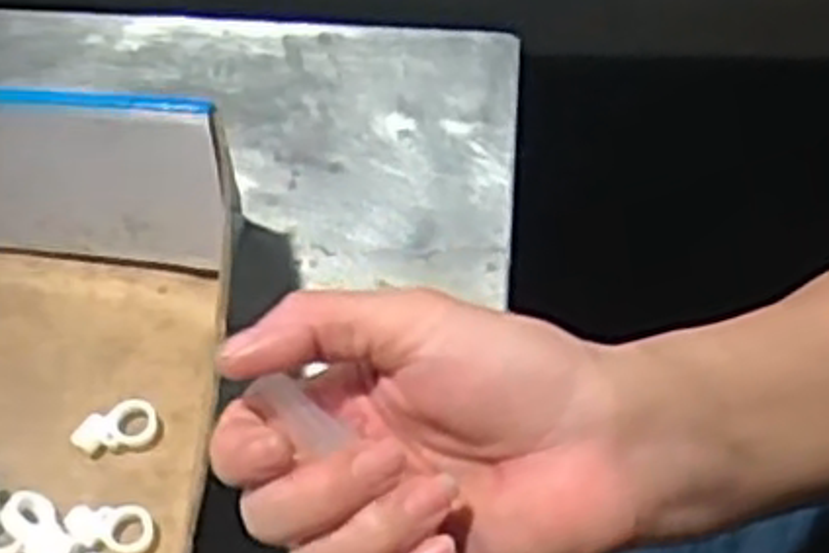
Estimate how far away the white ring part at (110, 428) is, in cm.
45.4
